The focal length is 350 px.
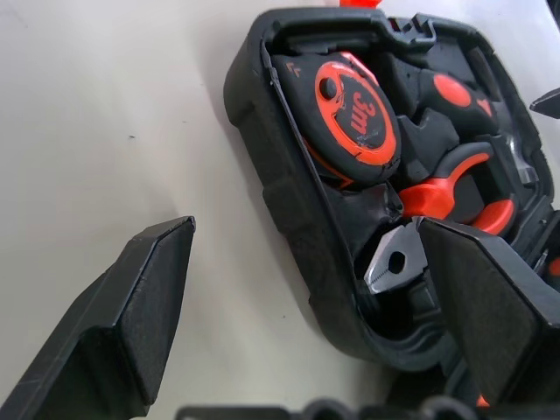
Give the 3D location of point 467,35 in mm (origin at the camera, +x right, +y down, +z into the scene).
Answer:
(130, -122, 235)

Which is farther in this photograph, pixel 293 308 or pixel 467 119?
pixel 467 119

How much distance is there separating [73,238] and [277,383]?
78mm

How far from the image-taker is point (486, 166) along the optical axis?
187mm

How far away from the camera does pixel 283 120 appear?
11.4cm

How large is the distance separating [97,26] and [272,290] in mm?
109

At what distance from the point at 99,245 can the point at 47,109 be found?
44 mm

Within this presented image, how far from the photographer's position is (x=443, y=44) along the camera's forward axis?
214 millimetres

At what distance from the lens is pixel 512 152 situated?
0.20 metres

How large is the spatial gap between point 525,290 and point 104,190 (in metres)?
0.11

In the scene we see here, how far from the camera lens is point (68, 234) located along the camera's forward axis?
9.8 centimetres

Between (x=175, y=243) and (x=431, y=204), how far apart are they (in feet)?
0.38

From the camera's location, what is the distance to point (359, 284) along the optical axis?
0.381 ft

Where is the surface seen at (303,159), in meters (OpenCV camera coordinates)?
(0.008, -0.017, 0.114)

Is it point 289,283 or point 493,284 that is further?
point 289,283

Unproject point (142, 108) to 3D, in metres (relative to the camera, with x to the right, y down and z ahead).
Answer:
(-0.047, -0.035, 0.118)

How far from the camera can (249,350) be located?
11.3 cm

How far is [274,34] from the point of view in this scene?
4.87 inches

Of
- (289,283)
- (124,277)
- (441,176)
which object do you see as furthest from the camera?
(441,176)

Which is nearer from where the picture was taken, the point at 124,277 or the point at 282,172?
the point at 124,277

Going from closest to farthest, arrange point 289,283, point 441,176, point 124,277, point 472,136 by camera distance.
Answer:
point 124,277 → point 289,283 → point 441,176 → point 472,136

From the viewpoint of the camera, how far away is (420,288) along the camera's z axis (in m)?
0.13

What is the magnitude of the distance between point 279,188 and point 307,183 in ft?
0.04
